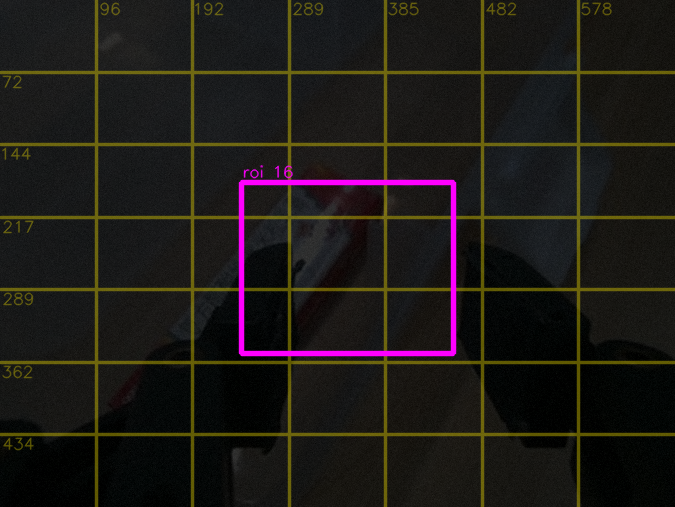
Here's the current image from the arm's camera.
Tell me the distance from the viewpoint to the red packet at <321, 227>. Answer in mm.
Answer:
209
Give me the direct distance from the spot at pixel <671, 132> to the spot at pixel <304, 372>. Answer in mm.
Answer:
253
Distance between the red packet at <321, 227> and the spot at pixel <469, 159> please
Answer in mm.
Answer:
107
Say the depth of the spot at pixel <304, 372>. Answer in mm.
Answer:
207
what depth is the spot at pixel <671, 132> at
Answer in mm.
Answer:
269
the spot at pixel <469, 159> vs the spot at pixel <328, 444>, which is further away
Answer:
spot at pixel <469, 159>
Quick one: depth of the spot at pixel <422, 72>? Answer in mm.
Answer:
299
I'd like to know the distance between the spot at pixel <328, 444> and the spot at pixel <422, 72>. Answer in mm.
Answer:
233
